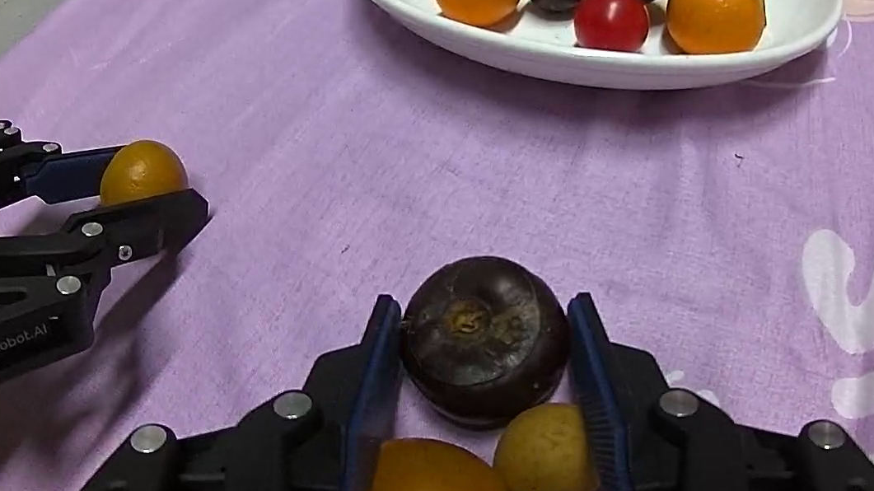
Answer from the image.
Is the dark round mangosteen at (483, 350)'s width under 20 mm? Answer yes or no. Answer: No
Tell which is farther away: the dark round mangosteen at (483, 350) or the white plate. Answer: white plate
